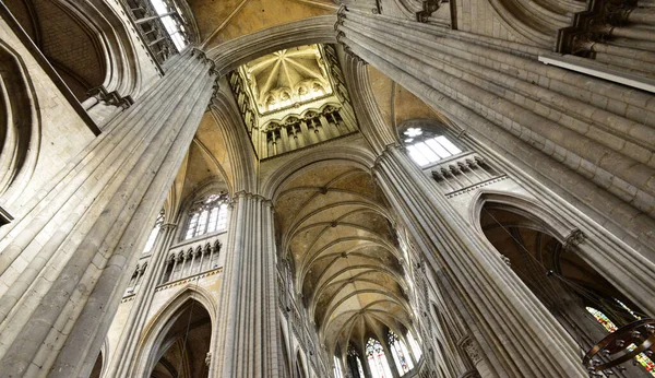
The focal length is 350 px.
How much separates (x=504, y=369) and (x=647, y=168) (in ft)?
15.6

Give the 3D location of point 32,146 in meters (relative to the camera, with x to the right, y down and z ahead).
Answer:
(-3.15, -0.45, 3.71)

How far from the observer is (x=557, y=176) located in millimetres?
3389

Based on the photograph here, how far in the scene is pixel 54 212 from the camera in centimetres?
331

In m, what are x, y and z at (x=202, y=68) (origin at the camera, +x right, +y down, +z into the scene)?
(-3.53, -3.41, 9.86)

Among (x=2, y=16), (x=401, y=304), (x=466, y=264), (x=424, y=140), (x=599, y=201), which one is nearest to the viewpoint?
(x=599, y=201)

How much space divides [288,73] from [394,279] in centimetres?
1295

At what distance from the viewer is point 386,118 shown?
1505cm

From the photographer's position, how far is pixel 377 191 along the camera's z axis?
53.4 ft

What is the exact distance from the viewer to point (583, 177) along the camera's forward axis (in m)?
3.18

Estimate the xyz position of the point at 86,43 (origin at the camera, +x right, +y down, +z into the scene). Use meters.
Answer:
(-4.64, -2.81, 6.73)

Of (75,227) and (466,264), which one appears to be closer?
(75,227)

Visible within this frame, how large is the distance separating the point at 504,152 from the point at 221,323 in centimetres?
701

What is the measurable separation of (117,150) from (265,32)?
9.68 meters

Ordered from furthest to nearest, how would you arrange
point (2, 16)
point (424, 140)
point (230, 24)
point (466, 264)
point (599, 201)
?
point (424, 140), point (230, 24), point (466, 264), point (2, 16), point (599, 201)

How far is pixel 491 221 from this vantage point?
485 inches

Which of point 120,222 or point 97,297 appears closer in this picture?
point 97,297

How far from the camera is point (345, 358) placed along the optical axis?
2205 cm

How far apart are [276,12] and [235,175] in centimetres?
628

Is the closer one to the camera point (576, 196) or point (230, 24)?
point (576, 196)

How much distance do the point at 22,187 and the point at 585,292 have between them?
14362mm

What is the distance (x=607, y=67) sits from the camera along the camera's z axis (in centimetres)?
301

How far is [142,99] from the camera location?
234 inches
